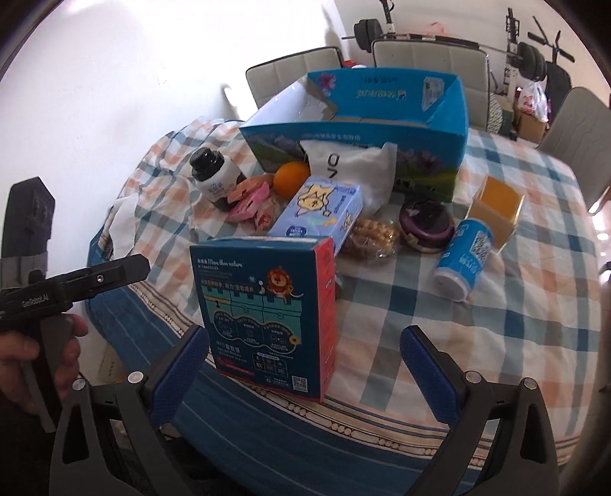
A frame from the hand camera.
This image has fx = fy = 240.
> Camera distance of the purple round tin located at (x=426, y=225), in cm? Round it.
25 cm
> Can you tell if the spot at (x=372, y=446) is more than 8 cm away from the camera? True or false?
true
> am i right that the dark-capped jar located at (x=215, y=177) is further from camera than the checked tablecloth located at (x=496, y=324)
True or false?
true
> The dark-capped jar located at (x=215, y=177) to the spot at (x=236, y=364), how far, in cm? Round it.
29 cm
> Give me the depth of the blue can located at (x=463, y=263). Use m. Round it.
0.19 m
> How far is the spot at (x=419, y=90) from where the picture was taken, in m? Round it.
0.32 m
